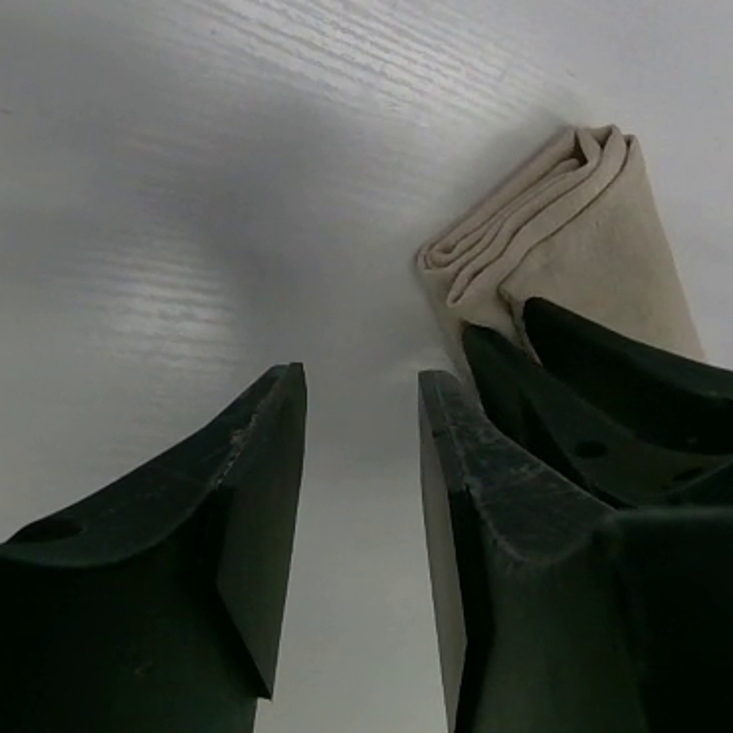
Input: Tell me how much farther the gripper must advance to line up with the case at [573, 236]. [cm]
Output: About 9.4 cm
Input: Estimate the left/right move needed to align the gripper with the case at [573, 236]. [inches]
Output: Right by 2.6 in
